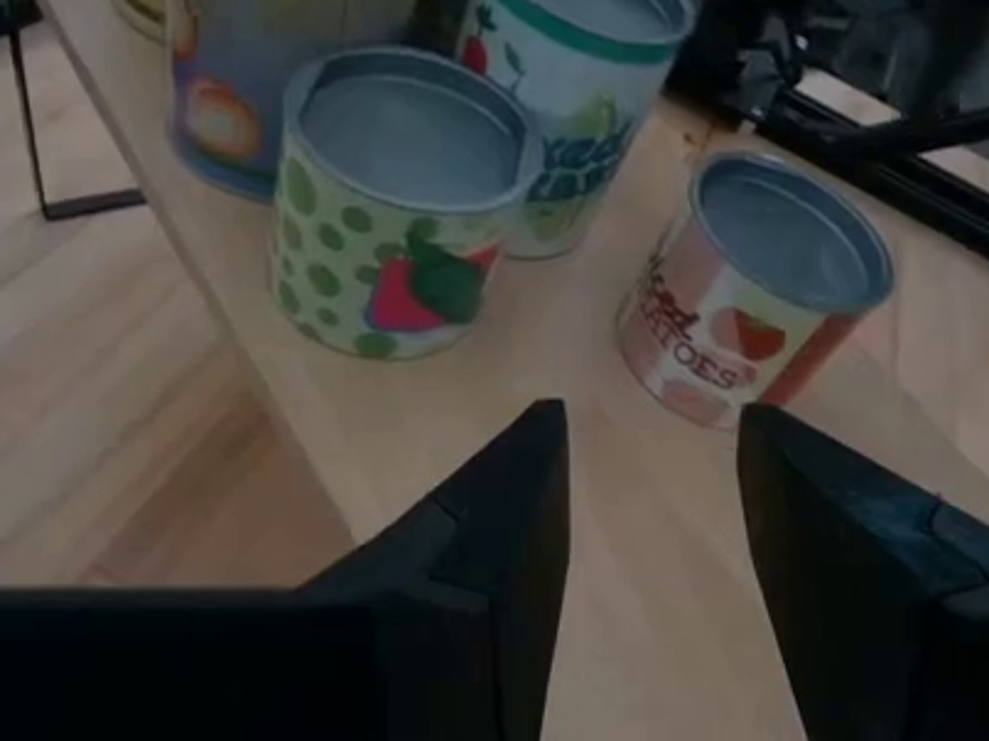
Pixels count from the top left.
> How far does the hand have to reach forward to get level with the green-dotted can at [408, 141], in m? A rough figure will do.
0.10 metres
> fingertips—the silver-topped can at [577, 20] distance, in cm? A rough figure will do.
15 centimetres
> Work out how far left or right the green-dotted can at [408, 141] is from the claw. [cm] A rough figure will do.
6 centimetres left
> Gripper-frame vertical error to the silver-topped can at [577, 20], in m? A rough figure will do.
0.05 metres up
